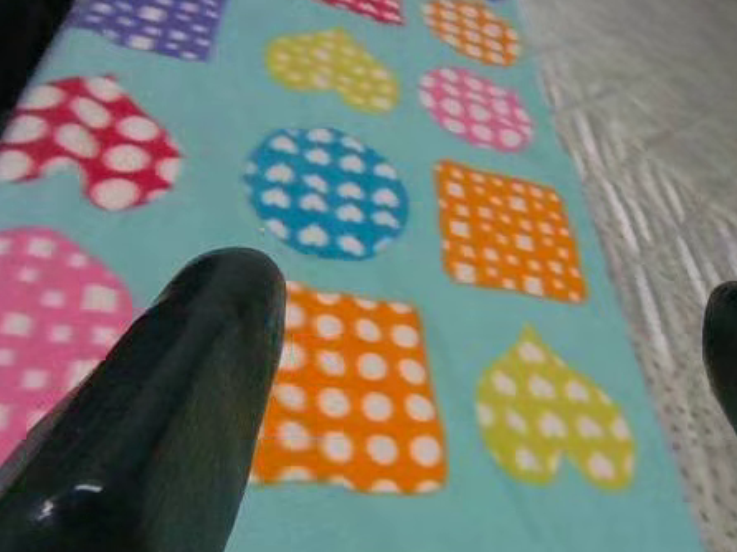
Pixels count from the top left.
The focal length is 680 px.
Q: How wide is the yellow heart seen at column 542, row 412 where the fingers would close on it in cm? Number only.
A: 11.9
Q: Compute the depth of the yellow heart seen at column 542, row 412 in camera coordinates. (in cm) Number only.
A: 46.8
